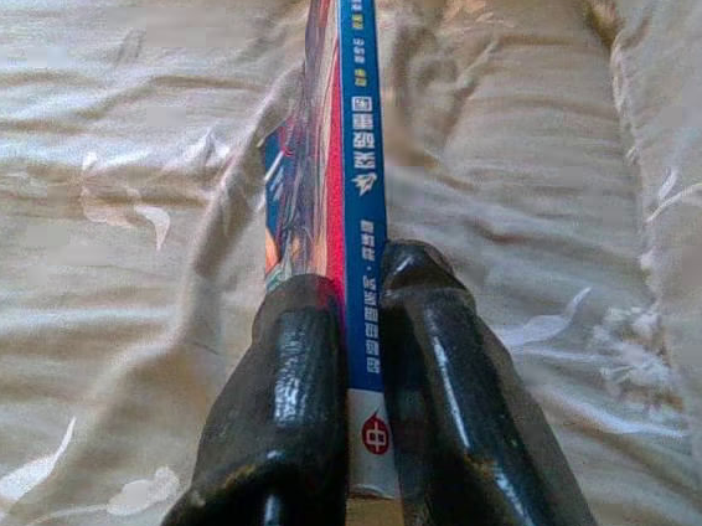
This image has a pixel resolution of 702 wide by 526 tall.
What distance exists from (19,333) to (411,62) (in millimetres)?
334

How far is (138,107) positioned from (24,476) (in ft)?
0.869

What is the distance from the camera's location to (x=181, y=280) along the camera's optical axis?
11.44 inches

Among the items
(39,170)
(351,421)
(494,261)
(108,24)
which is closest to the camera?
(351,421)

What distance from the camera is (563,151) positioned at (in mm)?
347

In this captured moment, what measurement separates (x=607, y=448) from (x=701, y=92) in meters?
0.206

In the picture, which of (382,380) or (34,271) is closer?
(382,380)

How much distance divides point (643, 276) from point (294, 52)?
0.311 metres

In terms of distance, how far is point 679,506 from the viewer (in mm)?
212

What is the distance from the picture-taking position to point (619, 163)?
1.097 ft

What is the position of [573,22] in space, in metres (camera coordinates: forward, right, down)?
(0.427, 0.190, -0.206)

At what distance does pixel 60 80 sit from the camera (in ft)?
1.312

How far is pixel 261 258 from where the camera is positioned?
0.298 m

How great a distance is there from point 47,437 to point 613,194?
13.84 inches

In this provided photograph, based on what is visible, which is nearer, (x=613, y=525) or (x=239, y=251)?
(x=613, y=525)

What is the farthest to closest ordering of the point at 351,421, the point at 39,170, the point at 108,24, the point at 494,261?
the point at 108,24, the point at 39,170, the point at 494,261, the point at 351,421

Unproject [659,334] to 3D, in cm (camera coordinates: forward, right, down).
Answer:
(25.4, 15.6, 3.6)

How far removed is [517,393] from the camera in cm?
6.4

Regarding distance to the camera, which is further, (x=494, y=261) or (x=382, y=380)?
(x=494, y=261)

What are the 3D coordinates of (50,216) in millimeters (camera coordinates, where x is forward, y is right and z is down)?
(320, -197, -30)

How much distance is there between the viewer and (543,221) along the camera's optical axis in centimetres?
30.8

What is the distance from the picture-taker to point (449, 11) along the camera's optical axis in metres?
0.445

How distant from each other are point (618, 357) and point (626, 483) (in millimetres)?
60
